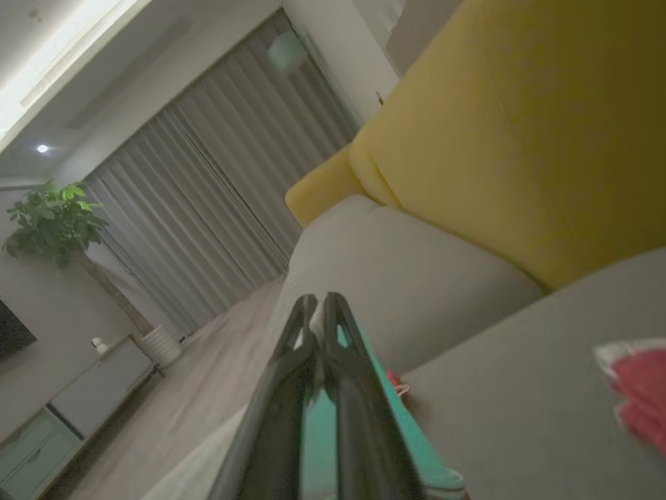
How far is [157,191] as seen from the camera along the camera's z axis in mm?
3561

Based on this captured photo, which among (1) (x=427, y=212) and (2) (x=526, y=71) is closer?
(2) (x=526, y=71)

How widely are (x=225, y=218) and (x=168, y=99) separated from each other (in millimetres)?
1245

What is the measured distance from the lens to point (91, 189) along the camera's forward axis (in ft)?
11.62

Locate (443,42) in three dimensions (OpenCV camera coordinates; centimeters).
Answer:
(14.8, -27.8, 48.5)

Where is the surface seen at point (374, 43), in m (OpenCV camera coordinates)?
(0.186, -0.940, 1.636)

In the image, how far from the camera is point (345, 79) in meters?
2.67

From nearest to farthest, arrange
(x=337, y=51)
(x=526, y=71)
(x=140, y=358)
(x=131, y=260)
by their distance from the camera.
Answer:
(x=526, y=71) → (x=337, y=51) → (x=140, y=358) → (x=131, y=260)

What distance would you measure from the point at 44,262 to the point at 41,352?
912mm

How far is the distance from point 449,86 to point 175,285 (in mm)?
3858

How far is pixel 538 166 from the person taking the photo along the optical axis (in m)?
0.43

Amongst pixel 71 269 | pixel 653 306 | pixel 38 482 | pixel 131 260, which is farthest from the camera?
pixel 131 260

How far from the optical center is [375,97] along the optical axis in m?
2.19

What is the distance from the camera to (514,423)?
0.24 metres

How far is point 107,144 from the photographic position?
3402 mm

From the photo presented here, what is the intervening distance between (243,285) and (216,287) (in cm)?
31.9

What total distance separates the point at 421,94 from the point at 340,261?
1.651 ft

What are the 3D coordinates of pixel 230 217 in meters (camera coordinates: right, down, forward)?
(-1.091, -0.348, 3.637)

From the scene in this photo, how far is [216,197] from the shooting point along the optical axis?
11.778 ft

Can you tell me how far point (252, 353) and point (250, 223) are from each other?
6.454 feet

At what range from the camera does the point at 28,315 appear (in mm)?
2416

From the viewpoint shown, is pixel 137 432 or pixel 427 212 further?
pixel 137 432

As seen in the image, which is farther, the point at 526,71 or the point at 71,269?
the point at 71,269
